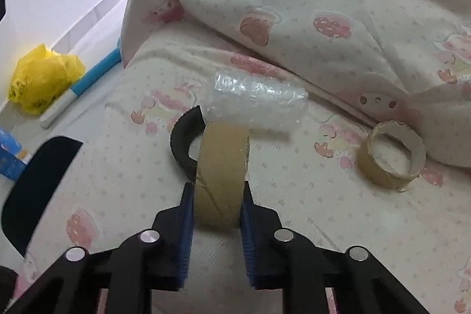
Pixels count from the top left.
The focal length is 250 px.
**Question:** Could a hand that only just wraps around the yellow bag seen at column 45, row 73 manage to wrap around the brown cardboard roll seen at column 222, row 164?
**Answer:** yes

**Question:** For the blue box seen at column 4, row 160 to come late in a sideways sweep across the picture, which side should the sweep start on, left or right?
**Answer:** right

**Question:** If the camera can't move and both are equally far away, which of the brown cardboard roll or the yellow bag seen at column 45, row 73 would need a more wide-angle setting to fill the picture?
**Answer:** the yellow bag

